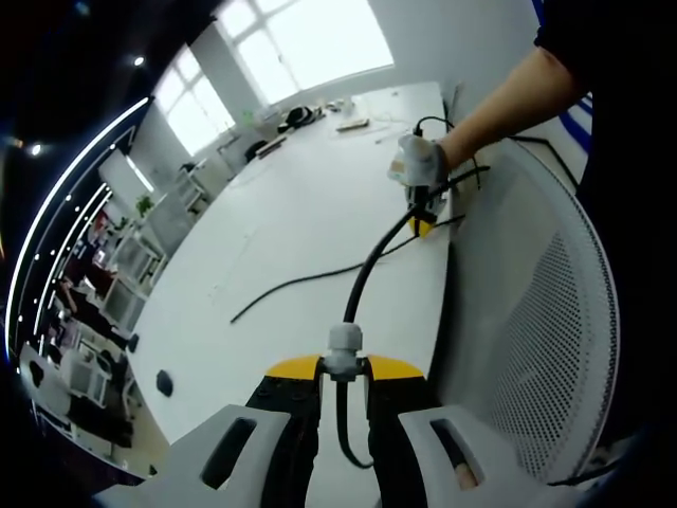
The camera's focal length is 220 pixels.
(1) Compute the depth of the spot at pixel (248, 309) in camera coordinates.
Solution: About 0.49 metres
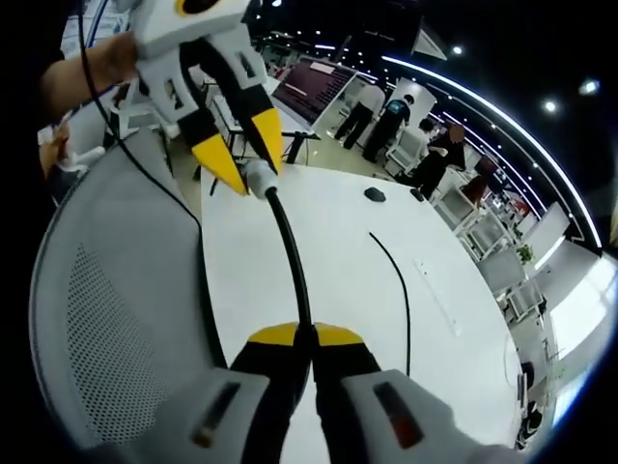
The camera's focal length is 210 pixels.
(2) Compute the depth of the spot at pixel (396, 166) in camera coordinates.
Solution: About 2.91 metres
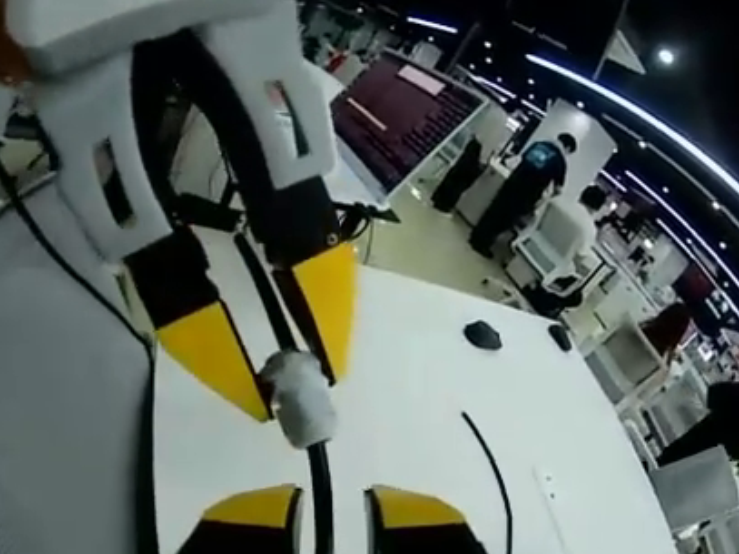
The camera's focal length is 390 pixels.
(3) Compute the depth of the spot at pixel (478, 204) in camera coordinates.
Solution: About 4.05 metres
